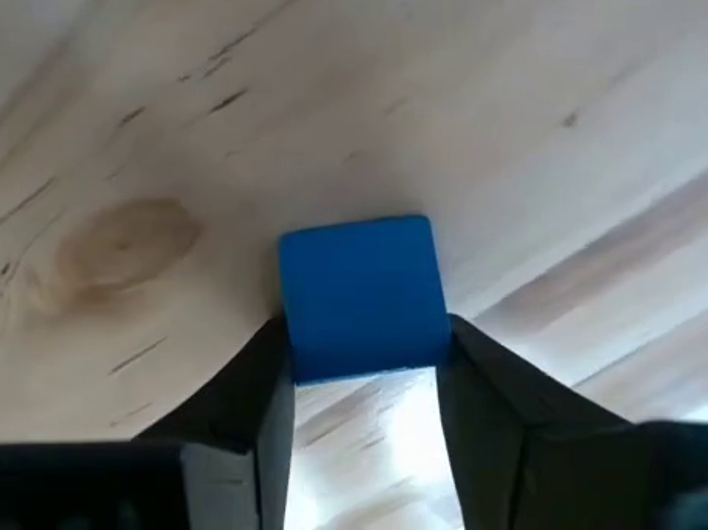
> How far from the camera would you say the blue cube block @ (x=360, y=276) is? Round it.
About 9 centimetres from the camera.
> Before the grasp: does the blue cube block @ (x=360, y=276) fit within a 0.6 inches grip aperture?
nope
